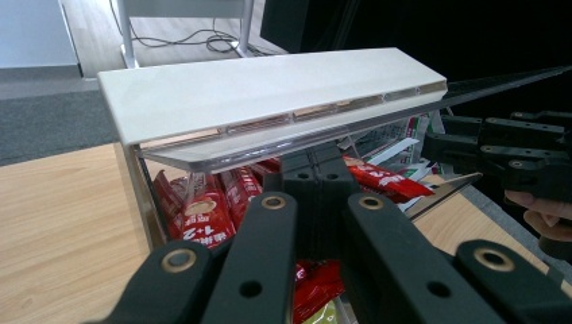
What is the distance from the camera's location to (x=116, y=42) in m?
1.87

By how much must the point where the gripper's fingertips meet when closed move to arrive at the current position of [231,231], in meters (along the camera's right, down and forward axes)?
(-0.034, 0.028, 0.015)

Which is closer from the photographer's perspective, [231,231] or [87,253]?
[231,231]

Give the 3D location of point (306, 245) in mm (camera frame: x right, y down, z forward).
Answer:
(7, 26, 93)

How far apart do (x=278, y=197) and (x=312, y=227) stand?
0.02 meters

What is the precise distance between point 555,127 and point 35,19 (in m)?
1.85

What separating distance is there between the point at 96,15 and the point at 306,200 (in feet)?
8.59

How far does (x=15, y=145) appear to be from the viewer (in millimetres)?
1132

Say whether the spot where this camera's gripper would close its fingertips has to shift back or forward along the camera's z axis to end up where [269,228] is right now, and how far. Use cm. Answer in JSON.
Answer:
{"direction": "back", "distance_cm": 4.3}

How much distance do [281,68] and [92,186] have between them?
0.33m

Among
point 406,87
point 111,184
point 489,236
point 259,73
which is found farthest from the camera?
point 489,236

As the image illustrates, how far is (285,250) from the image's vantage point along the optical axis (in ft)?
0.20

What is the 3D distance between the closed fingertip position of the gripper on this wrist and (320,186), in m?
0.02

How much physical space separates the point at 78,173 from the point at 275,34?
1.79 meters

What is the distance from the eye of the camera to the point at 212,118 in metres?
0.15

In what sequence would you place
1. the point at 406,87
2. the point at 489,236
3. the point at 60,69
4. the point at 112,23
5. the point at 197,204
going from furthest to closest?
the point at 112,23 > the point at 60,69 > the point at 489,236 > the point at 406,87 > the point at 197,204

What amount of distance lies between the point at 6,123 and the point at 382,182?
5.249ft

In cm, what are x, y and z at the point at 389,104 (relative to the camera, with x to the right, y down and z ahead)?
(7.3, -4.1, 20.8)

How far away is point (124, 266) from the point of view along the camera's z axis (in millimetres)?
330

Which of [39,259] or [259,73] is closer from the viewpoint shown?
[259,73]

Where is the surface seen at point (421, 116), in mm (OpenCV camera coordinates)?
(117, -39, 252)

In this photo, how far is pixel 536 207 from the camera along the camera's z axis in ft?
0.70

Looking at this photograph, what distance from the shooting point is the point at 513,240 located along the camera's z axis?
1.651ft

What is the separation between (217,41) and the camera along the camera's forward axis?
2232 millimetres

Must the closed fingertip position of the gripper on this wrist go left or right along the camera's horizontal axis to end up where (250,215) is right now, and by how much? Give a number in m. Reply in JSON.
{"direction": "left", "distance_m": 0.019}

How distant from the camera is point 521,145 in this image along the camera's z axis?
23.7cm
